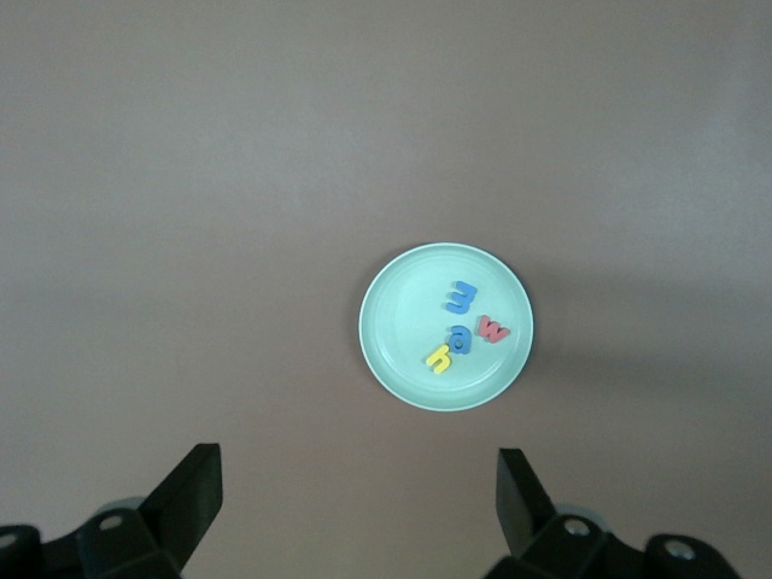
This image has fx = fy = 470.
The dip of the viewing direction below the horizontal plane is 80 degrees.
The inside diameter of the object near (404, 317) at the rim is 7.4 inches.
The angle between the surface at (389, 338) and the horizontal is 14 degrees.
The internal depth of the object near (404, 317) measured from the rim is 0.9 inches.
